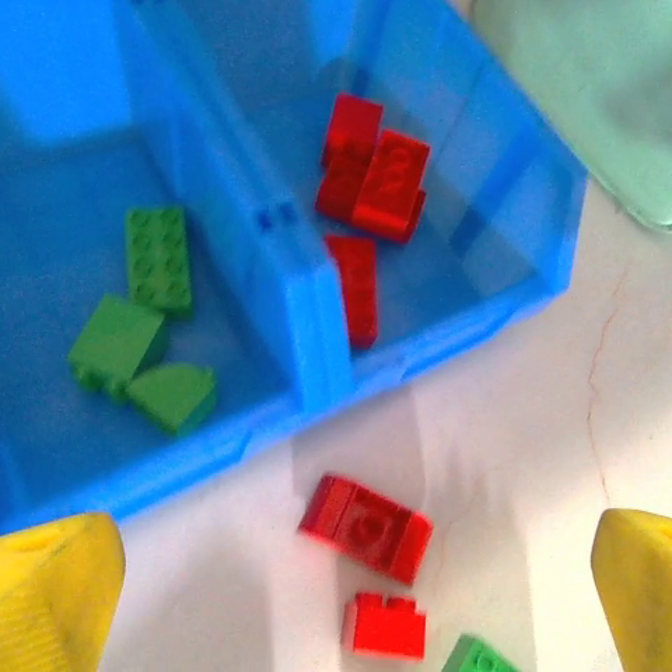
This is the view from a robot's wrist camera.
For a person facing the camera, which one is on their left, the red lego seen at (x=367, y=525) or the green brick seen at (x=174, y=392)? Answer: the red lego
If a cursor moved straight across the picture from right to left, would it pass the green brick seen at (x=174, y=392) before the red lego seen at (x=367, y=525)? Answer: no
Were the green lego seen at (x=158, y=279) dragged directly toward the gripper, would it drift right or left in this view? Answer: right
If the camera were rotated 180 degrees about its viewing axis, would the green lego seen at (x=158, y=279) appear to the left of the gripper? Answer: no
